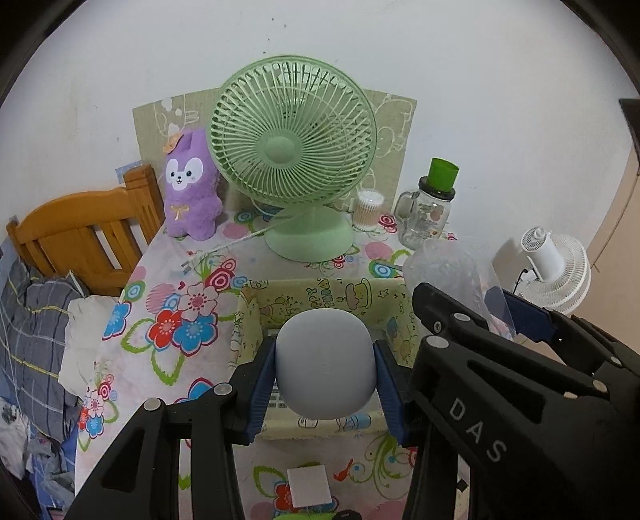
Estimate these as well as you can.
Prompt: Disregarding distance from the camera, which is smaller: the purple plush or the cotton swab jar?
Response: the cotton swab jar

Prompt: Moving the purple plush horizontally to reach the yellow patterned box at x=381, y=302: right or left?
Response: right

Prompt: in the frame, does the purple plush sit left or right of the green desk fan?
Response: left

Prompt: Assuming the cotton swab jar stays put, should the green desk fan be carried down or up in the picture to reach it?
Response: down

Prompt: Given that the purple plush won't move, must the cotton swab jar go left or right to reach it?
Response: left

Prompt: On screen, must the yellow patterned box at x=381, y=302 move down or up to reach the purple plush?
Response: up

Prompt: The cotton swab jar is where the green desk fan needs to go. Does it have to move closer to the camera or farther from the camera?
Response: farther

